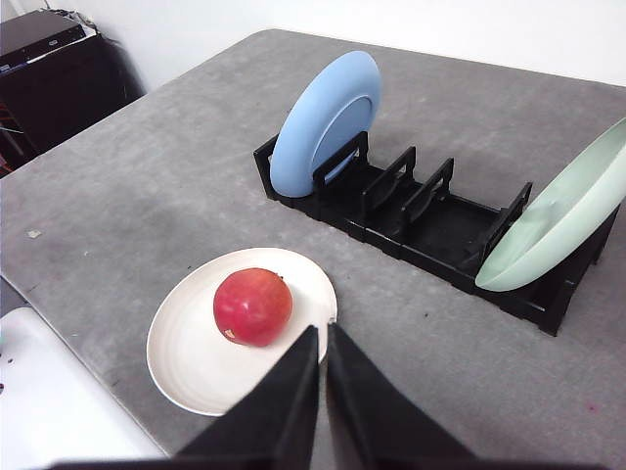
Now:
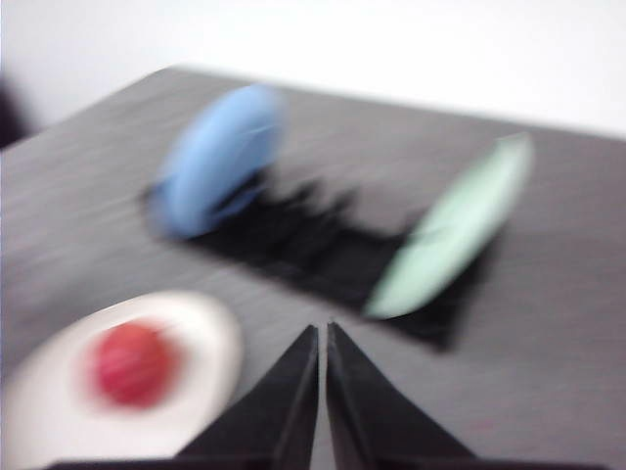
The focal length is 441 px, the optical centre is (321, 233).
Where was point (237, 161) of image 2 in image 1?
[344, 125]
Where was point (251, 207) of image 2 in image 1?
[351, 171]
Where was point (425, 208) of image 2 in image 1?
[535, 181]
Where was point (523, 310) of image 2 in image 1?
out of view
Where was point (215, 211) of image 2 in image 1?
[317, 173]
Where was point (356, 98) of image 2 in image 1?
[461, 60]
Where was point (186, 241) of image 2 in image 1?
[289, 201]
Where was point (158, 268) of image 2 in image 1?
[263, 225]
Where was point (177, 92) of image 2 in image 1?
[278, 53]
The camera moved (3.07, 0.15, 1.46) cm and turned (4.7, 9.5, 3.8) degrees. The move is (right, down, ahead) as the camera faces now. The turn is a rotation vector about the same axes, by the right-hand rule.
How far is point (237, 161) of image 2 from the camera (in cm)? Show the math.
Match in image 1: (344, 125)
Lens distortion: small
Without the rotation = (344, 125) rotated by (-4.7, -9.5, -3.8) degrees = (265, 163)
Shift in x = 265 - 237 = 28 px
Pixels from centre = 265 - 321 = -56 px
Depth = (focal length · move right - pixels from centre · move ahead) / shift = (441 · 3.07 - (-56) · 1.46) / 28 = (1353.87 - (-81.76)) / 28 = 1435.63 / 28 = 51.3 cm
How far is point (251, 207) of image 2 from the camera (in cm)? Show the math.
Match in image 1: (351, 171)
Lens distortion: small
Without the rotation = (351, 171) rotated by (-4.7, -9.5, -3.8) degrees = (275, 208)
Shift in x = 275 - 251 = 24 px
Pixels from centre = 275 - 321 = -46 px
Depth = (focal length · move right - pixels from centre · move ahead) / shift = (441 · 3.07 - (-46) · 1.46) / 24 = (1353.87 - (-67.16)) / 24 = 1421.03 / 24 = 59.2 cm
